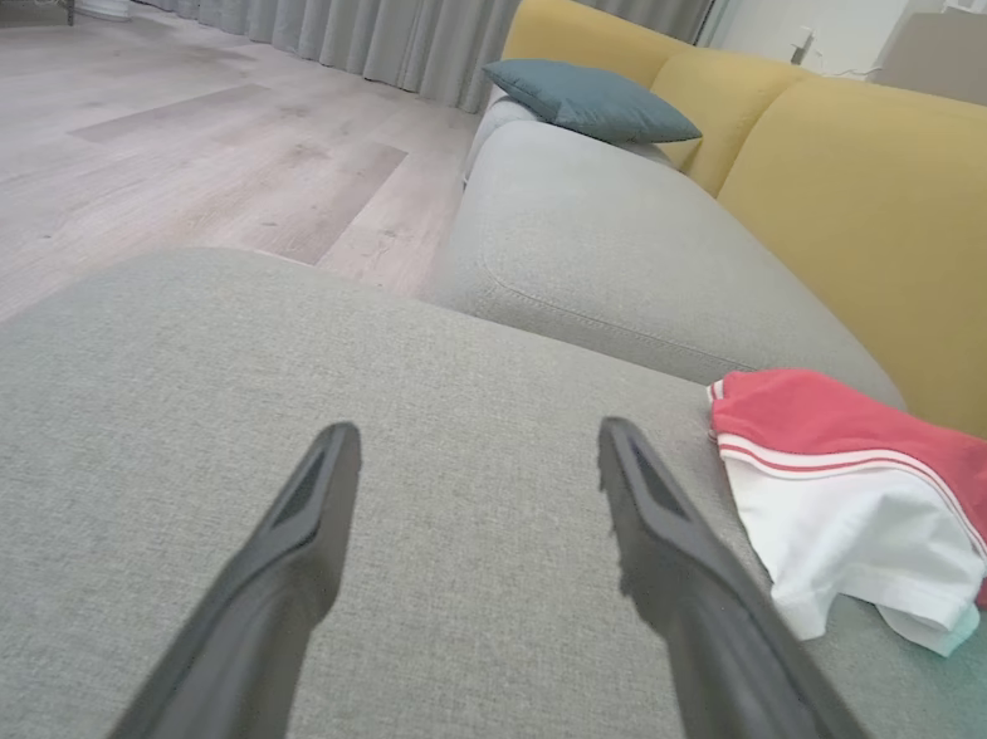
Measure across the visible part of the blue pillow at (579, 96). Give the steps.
Actual size ≈ 64.4 cm
Endpoints: (485, 65), (697, 136)
Size in pixels = √((697 - 485)² + (136 - 65)²) = 224 px
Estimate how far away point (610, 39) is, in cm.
249.2
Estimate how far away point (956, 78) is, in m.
1.298
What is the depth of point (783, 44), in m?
2.158
